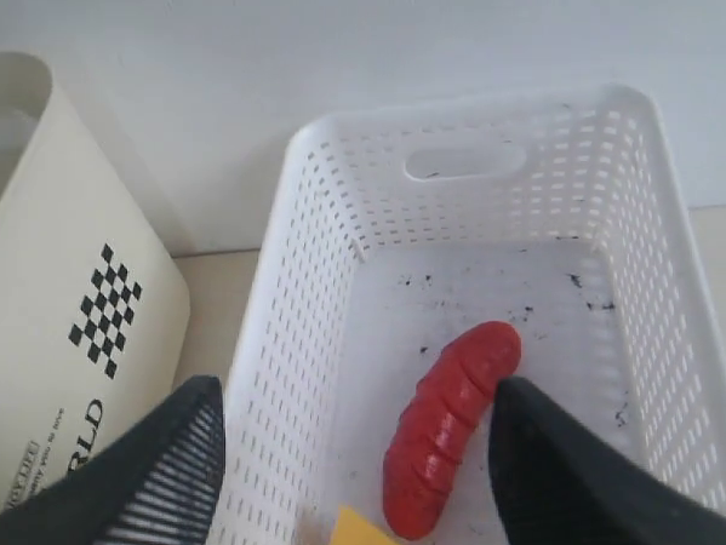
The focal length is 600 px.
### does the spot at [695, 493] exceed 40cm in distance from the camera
No

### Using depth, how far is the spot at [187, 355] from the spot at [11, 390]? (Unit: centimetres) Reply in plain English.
12.8cm or so.

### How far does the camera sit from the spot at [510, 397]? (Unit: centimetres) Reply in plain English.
Somewhere near 10.8cm.

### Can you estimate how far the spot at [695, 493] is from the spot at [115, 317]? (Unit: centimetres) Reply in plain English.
They're about 21.8cm apart.

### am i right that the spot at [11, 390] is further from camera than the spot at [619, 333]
No

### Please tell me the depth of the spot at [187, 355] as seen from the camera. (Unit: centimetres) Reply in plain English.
Approximately 31.9cm.

